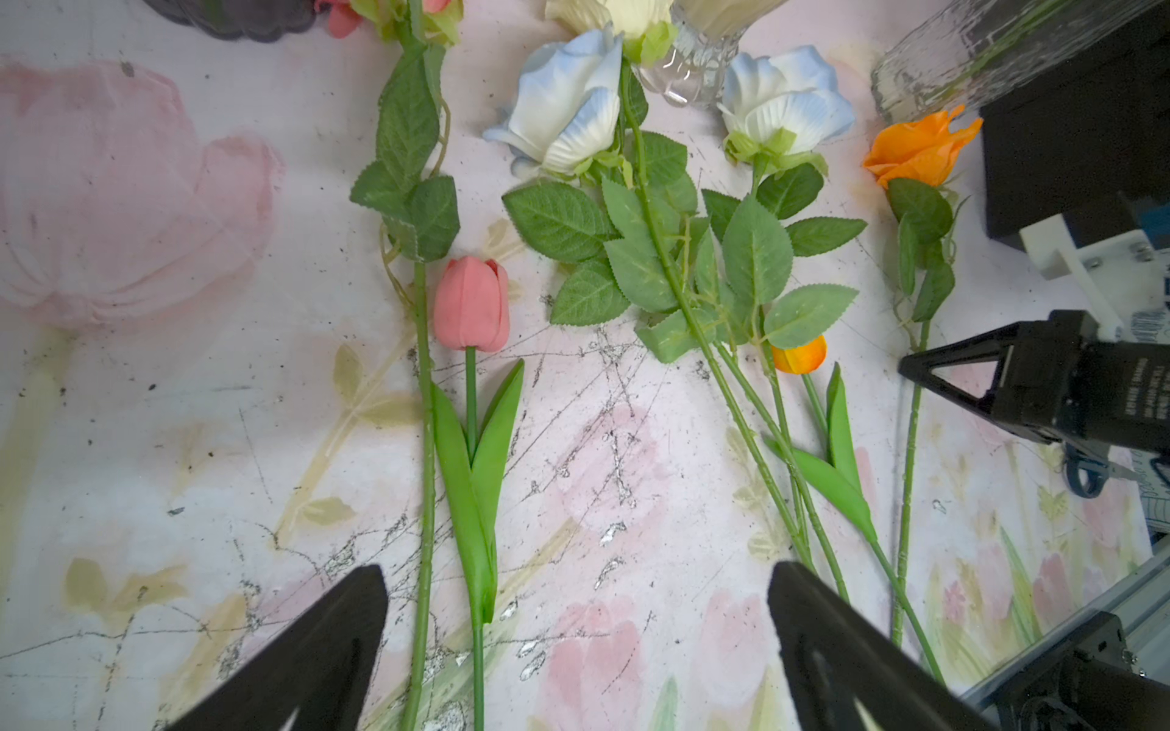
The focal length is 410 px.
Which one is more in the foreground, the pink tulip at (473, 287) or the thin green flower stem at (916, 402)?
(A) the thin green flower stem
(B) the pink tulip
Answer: (B) the pink tulip
